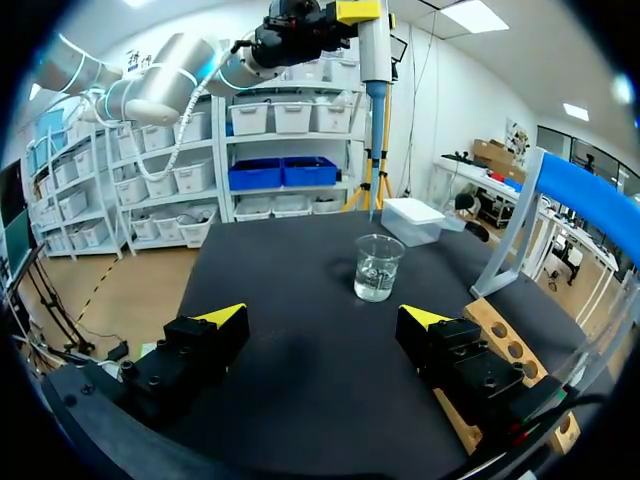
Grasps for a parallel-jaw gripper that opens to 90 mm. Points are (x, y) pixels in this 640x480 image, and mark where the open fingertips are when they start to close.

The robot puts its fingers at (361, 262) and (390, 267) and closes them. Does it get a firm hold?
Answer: No

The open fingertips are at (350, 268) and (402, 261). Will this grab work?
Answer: Yes

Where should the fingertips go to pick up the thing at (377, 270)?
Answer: [[345, 259], [406, 270]]

